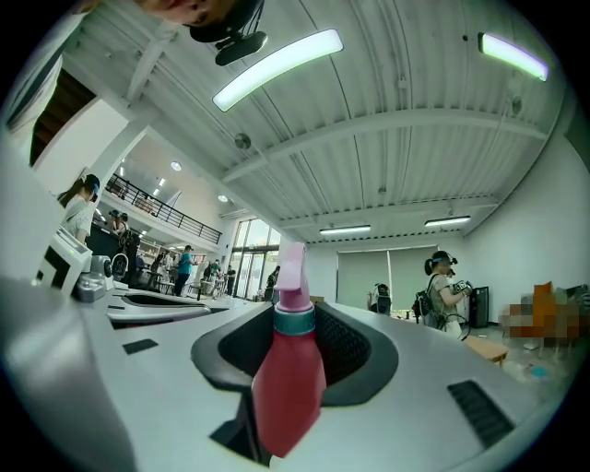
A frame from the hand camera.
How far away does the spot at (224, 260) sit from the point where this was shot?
20 ft
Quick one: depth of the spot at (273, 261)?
18 ft
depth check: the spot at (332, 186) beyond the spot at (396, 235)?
No
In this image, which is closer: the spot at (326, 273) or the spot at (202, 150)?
The spot at (202, 150)
